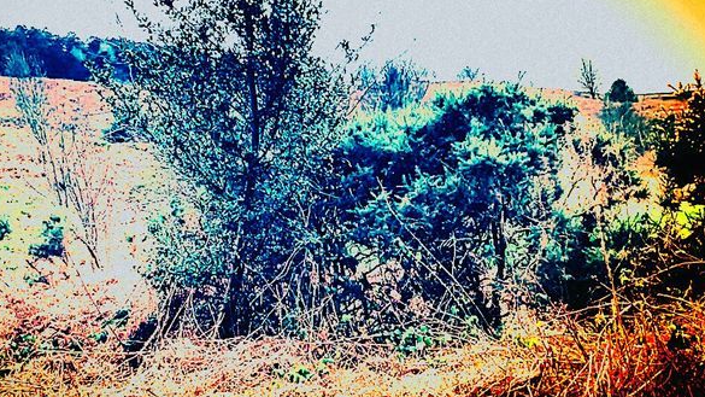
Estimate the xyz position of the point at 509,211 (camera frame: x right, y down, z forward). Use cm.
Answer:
(214, 17, 672)

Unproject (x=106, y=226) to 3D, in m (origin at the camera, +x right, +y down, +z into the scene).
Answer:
(-5.27, 0.54, 13.08)

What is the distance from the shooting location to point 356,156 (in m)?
7.32

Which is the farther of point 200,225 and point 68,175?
point 68,175

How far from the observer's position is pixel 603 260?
6.33 metres

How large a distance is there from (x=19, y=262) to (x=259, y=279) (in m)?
7.91

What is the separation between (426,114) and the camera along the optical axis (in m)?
6.99

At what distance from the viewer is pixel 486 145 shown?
656 cm

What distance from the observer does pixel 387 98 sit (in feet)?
33.9

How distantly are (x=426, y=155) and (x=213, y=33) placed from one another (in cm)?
333

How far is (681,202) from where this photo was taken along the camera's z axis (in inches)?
243

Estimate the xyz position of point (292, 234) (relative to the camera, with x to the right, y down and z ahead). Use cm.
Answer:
(-73, 47, 757)

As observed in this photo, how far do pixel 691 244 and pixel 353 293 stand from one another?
4.39m

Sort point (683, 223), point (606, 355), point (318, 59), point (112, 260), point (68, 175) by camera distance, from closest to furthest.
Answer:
point (606, 355) → point (683, 223) → point (318, 59) → point (112, 260) → point (68, 175)

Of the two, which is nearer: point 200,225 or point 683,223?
point 683,223

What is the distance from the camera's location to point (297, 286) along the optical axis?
7160 millimetres

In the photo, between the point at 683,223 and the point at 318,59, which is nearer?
the point at 683,223

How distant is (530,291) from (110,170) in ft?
50.1

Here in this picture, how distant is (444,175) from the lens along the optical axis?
679 centimetres

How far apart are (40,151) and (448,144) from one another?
13233mm

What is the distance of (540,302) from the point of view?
20.6ft

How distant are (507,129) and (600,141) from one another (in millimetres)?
2020

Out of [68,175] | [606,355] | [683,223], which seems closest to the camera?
[606,355]
